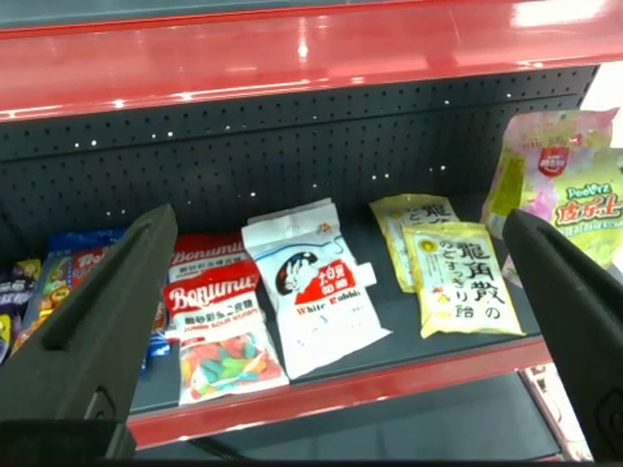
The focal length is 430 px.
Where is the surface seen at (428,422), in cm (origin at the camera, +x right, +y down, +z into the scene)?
(23.9, 38.6, 86.0)

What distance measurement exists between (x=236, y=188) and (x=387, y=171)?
24.4cm

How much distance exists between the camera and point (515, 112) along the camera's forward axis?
669mm

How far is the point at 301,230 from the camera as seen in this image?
61.5cm

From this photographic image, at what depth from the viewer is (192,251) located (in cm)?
63.7

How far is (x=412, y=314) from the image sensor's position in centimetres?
57.2

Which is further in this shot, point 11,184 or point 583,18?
point 11,184

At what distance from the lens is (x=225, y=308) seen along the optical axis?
533 mm

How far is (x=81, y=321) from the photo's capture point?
0.086 m

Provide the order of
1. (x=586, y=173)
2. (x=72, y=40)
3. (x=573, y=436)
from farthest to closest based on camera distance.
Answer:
(x=573, y=436)
(x=586, y=173)
(x=72, y=40)

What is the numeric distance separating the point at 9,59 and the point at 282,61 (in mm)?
127

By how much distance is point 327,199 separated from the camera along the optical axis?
696mm

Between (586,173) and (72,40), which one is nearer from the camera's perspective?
(72,40)

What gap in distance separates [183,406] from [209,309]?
0.117m

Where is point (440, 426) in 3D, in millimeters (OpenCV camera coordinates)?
(262, 393, 857)

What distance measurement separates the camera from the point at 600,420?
0.280 feet

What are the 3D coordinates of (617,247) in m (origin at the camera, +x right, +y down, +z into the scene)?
(0.408, 0.018, 0.568)

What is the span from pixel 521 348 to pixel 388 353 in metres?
0.177

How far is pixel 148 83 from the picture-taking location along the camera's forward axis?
210 millimetres

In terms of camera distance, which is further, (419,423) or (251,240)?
(419,423)

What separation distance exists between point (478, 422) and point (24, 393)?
0.955 metres

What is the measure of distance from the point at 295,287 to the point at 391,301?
0.451 feet

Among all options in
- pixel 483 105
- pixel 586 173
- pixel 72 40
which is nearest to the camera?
pixel 72 40
